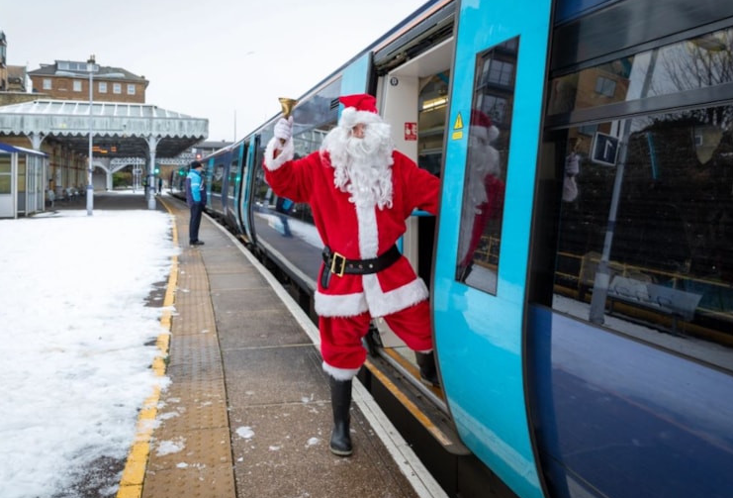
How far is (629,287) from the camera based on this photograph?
167cm

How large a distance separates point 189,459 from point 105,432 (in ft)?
2.12

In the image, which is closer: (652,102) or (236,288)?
(652,102)

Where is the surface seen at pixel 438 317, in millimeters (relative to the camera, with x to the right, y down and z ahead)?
(351, 331, 2785)

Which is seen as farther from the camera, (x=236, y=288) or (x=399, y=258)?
(x=236, y=288)

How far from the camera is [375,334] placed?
4.37 meters

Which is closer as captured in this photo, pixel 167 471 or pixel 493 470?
pixel 493 470

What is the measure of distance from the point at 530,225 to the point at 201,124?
89.0 ft

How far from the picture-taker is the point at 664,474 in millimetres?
1523

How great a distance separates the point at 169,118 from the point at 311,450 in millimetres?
26281

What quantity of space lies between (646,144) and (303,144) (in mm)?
5701

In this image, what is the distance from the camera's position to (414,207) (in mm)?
3253

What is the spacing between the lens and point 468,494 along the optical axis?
281 centimetres

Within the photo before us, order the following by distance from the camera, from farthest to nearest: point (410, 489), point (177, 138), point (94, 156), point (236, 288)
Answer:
point (94, 156) > point (177, 138) > point (236, 288) > point (410, 489)

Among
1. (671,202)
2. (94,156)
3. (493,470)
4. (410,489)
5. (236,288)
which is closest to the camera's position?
(671,202)

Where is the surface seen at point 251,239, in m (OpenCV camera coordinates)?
(-2.35, -0.20, 11.76)

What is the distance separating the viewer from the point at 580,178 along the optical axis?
1.86m

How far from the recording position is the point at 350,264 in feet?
10.3

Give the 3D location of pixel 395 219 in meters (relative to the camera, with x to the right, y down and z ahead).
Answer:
(0.16, -0.17, 3.23)

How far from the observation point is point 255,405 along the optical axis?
3930 millimetres

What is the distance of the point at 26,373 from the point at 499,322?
146 inches

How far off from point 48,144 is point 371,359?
34.5 meters

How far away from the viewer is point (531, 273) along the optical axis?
201 cm
